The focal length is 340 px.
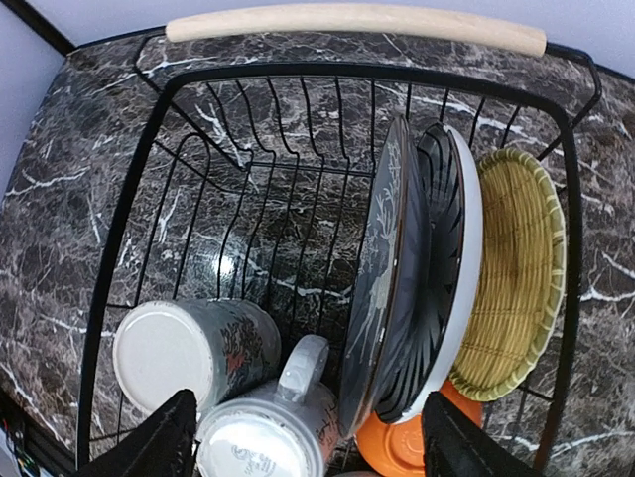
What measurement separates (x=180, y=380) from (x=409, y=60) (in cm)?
41.7

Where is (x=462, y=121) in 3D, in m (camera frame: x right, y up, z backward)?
(0.176, 0.133, -0.344)

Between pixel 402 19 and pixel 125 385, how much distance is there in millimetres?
275

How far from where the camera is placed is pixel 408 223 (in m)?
0.128

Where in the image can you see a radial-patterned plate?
(446,278)

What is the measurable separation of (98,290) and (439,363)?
223 mm

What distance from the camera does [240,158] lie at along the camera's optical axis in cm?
38.8

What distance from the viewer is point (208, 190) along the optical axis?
387 mm

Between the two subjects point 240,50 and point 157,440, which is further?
point 240,50

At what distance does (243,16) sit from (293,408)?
0.249 meters

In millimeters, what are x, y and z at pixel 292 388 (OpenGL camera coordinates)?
(-10, -95, -204)

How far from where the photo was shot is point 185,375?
0.574ft

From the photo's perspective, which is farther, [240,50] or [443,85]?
[240,50]

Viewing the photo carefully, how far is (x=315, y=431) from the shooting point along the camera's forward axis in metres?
0.187

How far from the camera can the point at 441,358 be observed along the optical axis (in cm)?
12.9

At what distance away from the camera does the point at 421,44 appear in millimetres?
378

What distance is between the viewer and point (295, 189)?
0.365 meters

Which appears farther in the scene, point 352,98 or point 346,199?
point 352,98
